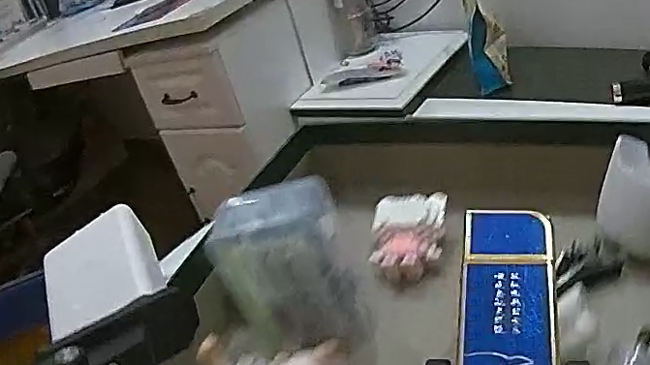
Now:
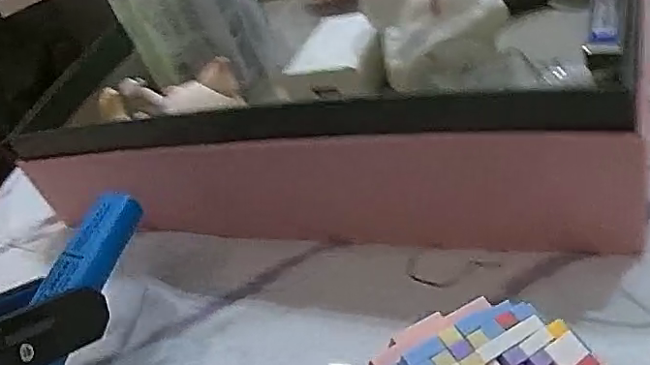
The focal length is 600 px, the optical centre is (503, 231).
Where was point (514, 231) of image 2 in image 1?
out of view
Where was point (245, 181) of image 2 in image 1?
out of view
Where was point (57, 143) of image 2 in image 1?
out of view
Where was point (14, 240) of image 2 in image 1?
out of view
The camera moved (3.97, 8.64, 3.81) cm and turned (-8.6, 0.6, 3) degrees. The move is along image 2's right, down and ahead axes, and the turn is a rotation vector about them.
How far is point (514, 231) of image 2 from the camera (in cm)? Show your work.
Same point in image 1: out of view, so can't triangulate
Depth ≈ 18.2 cm
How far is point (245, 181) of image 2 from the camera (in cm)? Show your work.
Same point in image 1: out of view, so can't triangulate
Depth ≈ 19.1 cm
